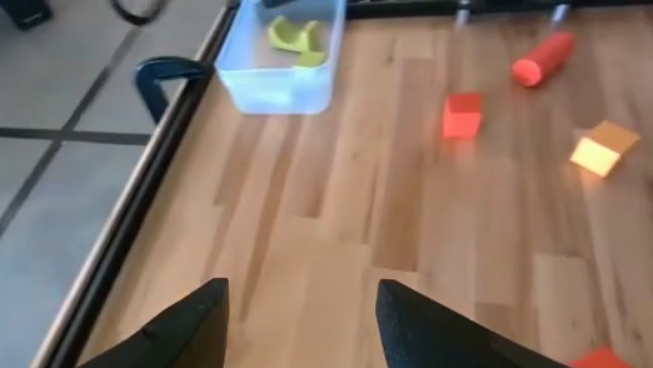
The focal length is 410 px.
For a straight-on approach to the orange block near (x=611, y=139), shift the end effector 27cm to the right and 1cm up.
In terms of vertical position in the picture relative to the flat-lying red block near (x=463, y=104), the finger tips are further down.
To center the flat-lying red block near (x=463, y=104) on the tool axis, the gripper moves 17cm to the right and 4cm up.
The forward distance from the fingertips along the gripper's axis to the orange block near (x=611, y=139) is 25cm.
